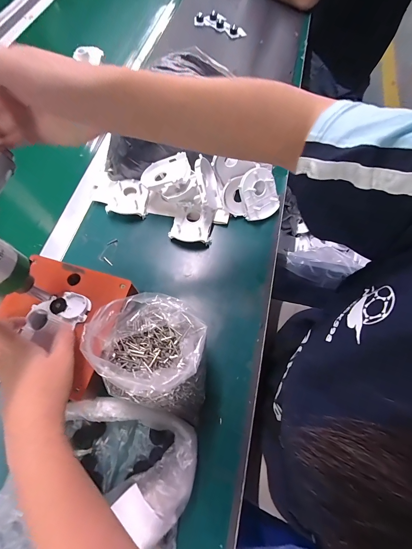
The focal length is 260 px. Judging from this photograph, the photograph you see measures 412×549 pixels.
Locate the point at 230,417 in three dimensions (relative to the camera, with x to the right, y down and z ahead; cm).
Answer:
(3.3, 18.7, 34.2)

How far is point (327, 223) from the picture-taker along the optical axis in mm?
293

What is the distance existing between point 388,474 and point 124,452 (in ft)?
0.933

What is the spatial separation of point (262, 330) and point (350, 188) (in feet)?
0.732

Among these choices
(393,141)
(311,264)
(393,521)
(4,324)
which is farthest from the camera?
(311,264)

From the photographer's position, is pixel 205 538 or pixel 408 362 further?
pixel 205 538

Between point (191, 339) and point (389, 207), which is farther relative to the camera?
point (191, 339)

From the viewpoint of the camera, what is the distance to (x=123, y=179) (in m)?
0.481

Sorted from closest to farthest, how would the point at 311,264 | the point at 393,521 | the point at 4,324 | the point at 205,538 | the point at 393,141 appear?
1. the point at 393,521
2. the point at 393,141
3. the point at 4,324
4. the point at 205,538
5. the point at 311,264

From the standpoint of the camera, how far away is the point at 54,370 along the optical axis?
25.5 cm

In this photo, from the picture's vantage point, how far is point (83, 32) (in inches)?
52.15

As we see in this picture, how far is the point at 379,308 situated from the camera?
206 mm

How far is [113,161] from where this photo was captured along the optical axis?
0.459 m

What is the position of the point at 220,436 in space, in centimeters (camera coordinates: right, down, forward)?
(1.9, 20.6, 33.2)

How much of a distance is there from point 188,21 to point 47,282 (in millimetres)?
1038

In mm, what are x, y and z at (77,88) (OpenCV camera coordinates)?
(-98, -142, 198)

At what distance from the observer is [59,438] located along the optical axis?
0.739 ft

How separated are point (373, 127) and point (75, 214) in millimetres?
454

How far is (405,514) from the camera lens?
0.158 m

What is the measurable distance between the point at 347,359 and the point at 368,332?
3.0cm

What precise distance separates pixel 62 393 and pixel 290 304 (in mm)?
485

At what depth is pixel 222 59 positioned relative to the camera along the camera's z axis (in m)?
0.778

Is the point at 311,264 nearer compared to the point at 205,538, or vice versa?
the point at 205,538
